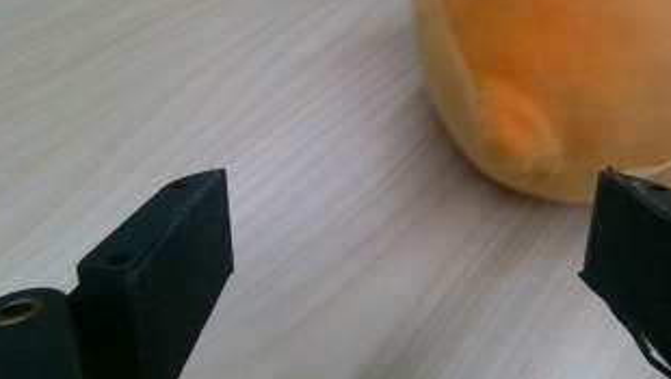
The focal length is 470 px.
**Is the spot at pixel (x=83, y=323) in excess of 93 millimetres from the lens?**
No

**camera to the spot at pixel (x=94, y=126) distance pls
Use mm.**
Looking through the camera, the spot at pixel (x=94, y=126) is about 205 millimetres away.

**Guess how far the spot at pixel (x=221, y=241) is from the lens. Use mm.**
From the lens, the spot at pixel (x=221, y=241) is about 88 millimetres away.

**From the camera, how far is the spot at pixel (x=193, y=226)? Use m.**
Along the camera's viewing axis, the spot at pixel (x=193, y=226) is 0.078 metres out.

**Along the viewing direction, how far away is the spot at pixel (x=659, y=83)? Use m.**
Looking through the camera, the spot at pixel (x=659, y=83) is about 0.129 metres away.

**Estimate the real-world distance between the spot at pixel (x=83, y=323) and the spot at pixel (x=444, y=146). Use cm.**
The distance from the spot at pixel (x=83, y=323) to the spot at pixel (x=444, y=146) is 16.8 centimetres.

